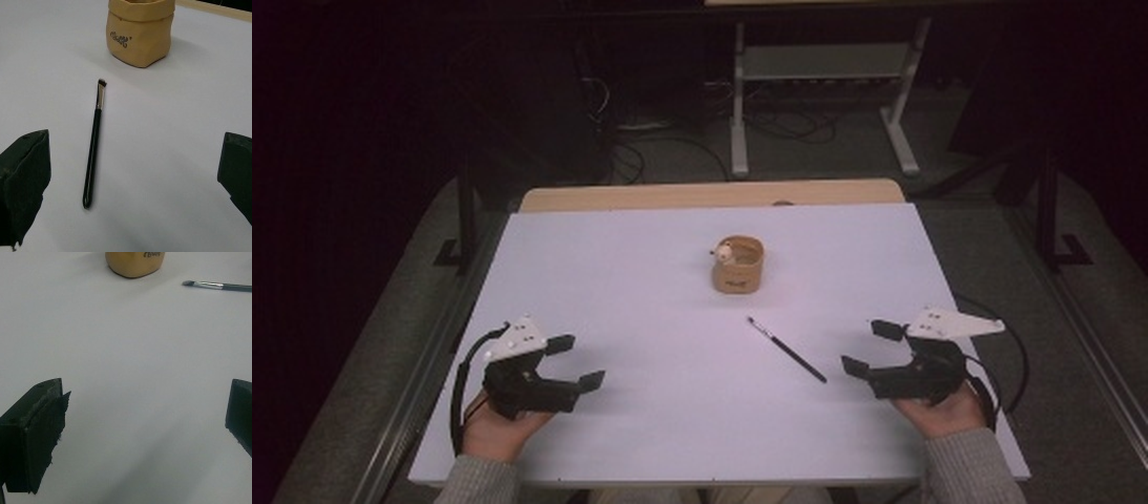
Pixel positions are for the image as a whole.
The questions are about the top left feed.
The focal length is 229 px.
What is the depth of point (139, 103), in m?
0.236
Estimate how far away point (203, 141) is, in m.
0.195
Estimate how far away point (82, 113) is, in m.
0.234
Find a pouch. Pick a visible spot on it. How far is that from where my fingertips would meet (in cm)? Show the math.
Where the fingertips would meet: pixel (129, 143), depth ~ 11.2 cm
Pouch: pixel (141, 31), depth ~ 24.9 cm
Forward = object depth - fingertip depth = 24.9 - 11.2 = 13.7 cm
Right of the fingertips ~ 2.4 cm
Down from the fingertips ~ -11.2 cm
Straight-line distance = sqrt(forward**2 + right**2 + down**2) = sqrt(13.7**2 + 2.4**2 + (-11.2)**2) = 17.9 cm
